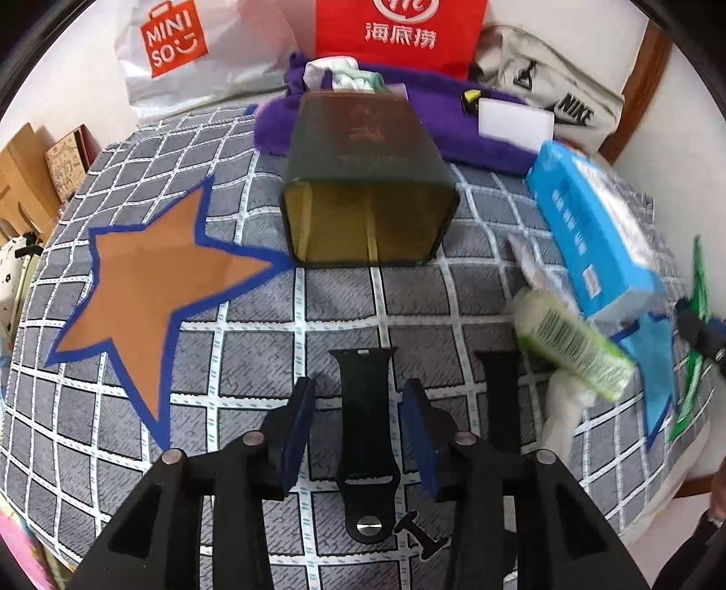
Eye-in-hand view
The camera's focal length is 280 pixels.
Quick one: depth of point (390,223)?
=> 12.6 cm
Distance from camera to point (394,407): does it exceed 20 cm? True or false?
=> false
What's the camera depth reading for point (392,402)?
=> 12.4 cm
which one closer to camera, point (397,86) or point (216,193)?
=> point (216,193)
